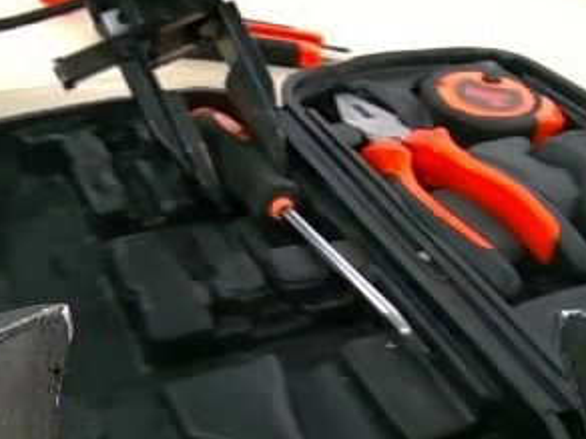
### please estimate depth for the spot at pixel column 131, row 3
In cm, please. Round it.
31 cm

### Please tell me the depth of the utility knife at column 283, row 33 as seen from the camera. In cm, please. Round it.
46 cm

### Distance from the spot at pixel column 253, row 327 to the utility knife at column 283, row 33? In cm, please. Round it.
25 cm

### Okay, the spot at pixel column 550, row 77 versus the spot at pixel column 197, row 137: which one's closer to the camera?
the spot at pixel column 197, row 137

